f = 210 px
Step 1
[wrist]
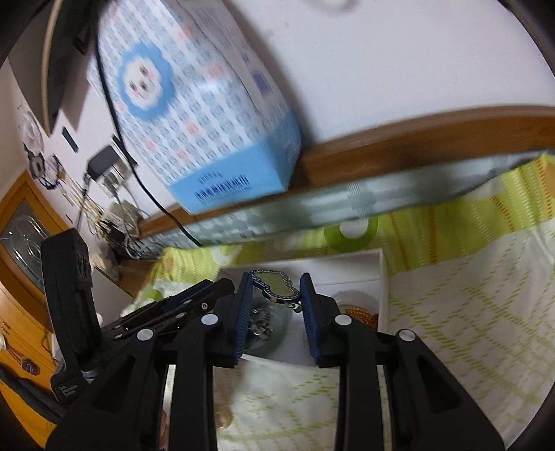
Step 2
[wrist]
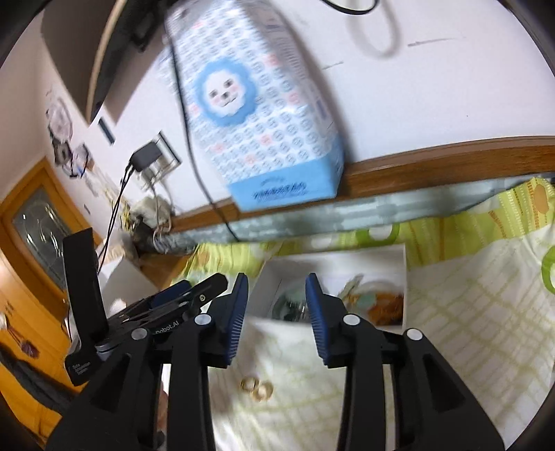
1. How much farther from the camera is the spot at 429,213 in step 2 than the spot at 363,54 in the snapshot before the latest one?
11.3 cm
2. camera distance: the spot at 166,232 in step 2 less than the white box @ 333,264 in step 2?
no
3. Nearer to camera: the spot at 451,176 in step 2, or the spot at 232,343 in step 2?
the spot at 232,343 in step 2
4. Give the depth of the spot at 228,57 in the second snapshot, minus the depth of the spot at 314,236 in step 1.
-9.8 cm
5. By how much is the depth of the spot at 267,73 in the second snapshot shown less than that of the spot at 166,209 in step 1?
24.1 cm
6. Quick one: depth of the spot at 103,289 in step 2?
~37.0 cm
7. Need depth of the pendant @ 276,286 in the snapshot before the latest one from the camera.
~12.2 cm
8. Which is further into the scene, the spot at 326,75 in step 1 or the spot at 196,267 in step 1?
the spot at 196,267 in step 1
